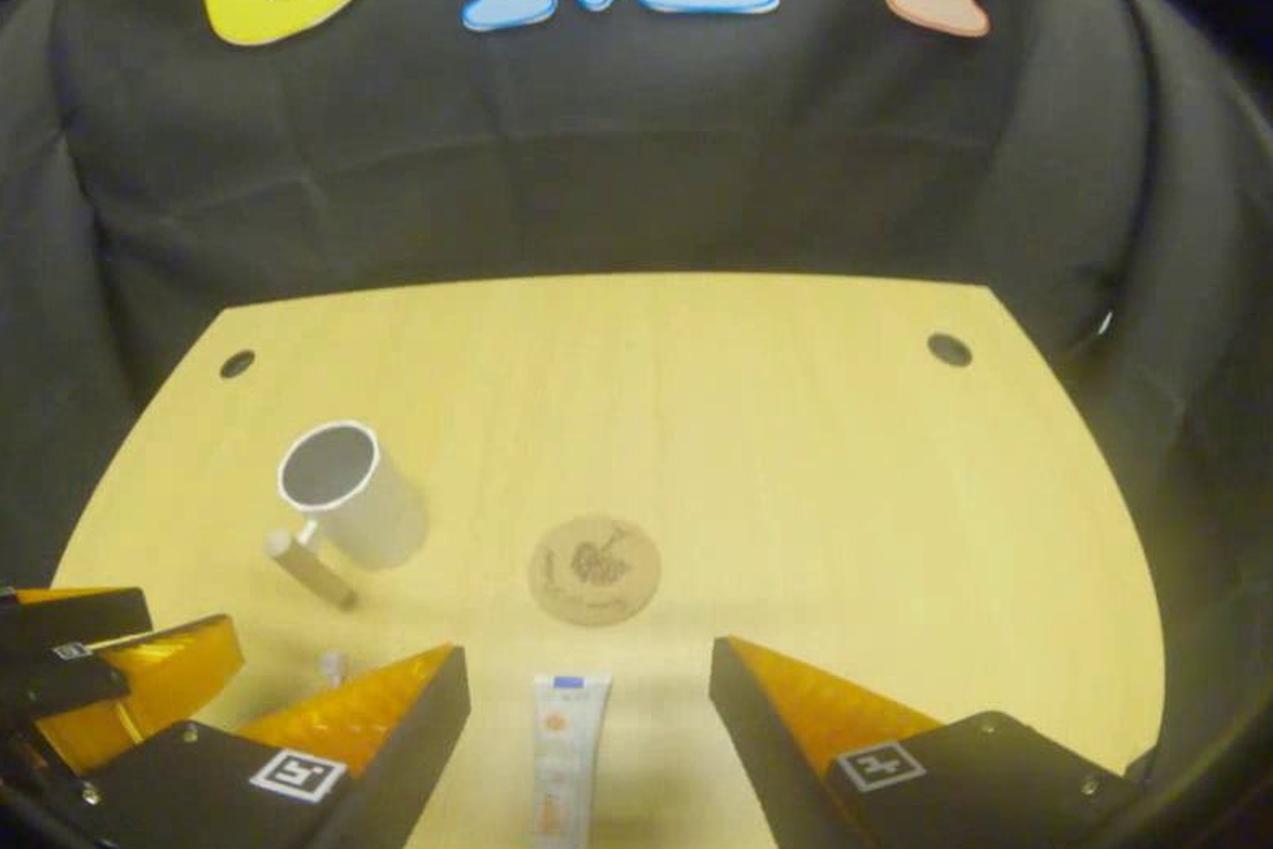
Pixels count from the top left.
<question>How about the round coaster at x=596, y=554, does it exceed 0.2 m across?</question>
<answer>nope</answer>
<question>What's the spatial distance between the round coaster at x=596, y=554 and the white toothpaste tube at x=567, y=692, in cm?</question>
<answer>roughly 11.6 cm</answer>
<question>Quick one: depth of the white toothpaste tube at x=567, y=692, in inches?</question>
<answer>roughly 11.6 in</answer>
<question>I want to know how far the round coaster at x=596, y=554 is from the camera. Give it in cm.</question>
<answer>roughly 36.7 cm</answer>
